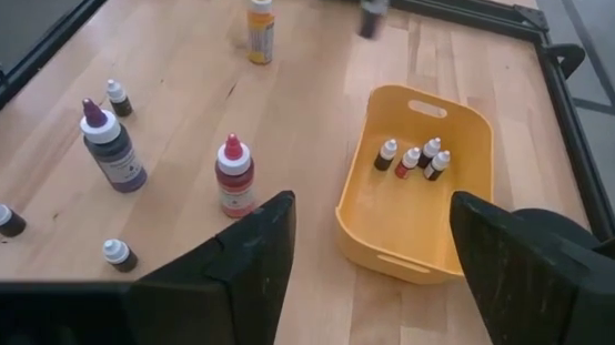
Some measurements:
If tape were laid horizontally from the left edge of the picture, which would it reach using less tape, the yellow bottle at [261, 17] or the larger purple bottle at [108, 142]?
the larger purple bottle

Would the red bottle at [234, 161] lead if the yellow bottle at [261, 17] and the red bottle at [234, 161] got reeled in toward the camera together?
yes

To drag a selection box from the center of the yellow bottle at [261, 17] to the center of the red bottle at [234, 161] in top-origin pixel coordinates, would the y displacement be negative or positive?
positive

Supposing the image were spun a quarter turn twice, would the larger purple bottle at [108, 142] lie to the right or left of the red bottle at [234, 161]?
right

